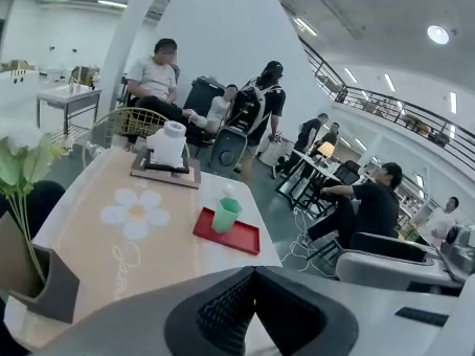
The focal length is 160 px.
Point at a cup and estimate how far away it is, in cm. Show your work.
Position in the image: (225, 217)
Edges: (215, 230), (233, 198)
Apparent span = √((233 - 215)² + (230 - 198)²) = 37 px
True span ≈ 10.2 cm
Depth = focal length · true span / apparent span = 160 · 10.2 / 37 = 44.1 cm
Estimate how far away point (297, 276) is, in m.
0.087
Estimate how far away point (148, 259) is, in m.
0.280
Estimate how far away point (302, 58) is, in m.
2.850
